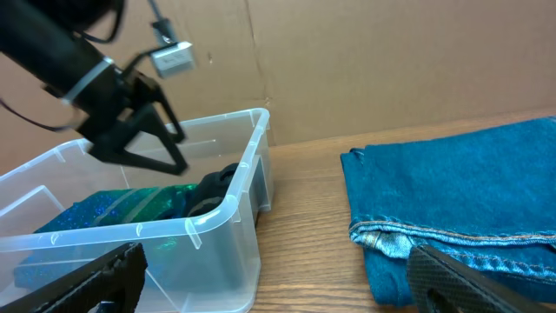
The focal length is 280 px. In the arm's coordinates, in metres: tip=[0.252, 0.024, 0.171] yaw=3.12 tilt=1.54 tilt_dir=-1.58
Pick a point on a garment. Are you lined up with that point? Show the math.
Garment: at (454, 194)
Where the gripper would land if lowered vertically: below the picture
Offset right in the picture: about 0.173 m
Offset up in the picture: about 0.192 m
Picture right, in the arm's axes = (cos(yaw), sin(yaw)) = (cos(3.12), sin(3.12)) = (-1.000, 0.022)
Picture up, in the arm's axes = (-sin(yaw), cos(yaw)) = (-0.022, -1.000)
Move = offset right * picture right + offset up * picture up = 0.173 * (-1.000, 0.022) + 0.192 * (-0.022, -1.000) = (-0.177, -0.188) m
Target = tip + move = (0.252, 0.024) + (-0.177, -0.188) = (0.075, -0.164) m
Length of the move = sqrt((-0.177)^2 + (-0.188)^2) = 0.258 m
Lined up (within 0.02 m)? 0.258 >= 0.02, so no
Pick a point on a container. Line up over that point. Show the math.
Container: at (201, 249)
Where the gripper would land if lowered vertically: below the picture
Offset right in the picture: about -0.077 m
Offset up in the picture: about 0.098 m
Picture right, in the arm's axes = (cos(yaw), sin(yaw)) = (cos(3.12), sin(3.12)) = (-1.000, 0.022)
Picture up, in the arm's axes = (-sin(yaw), cos(yaw)) = (-0.022, -1.000)
Move = offset right * picture right + offset up * picture up = -0.077 * (-1.000, 0.022) + 0.098 * (-0.022, -1.000) = (0.075, -0.100) m
Target = tip + move = (0.252, 0.024) + (0.075, -0.100) = (0.327, -0.076) m
Length of the move = sqrt(0.075^2 + (-0.100)^2) = 0.125 m
Already lined up (within 0.02 m)? 0.125 >= 0.02, so no
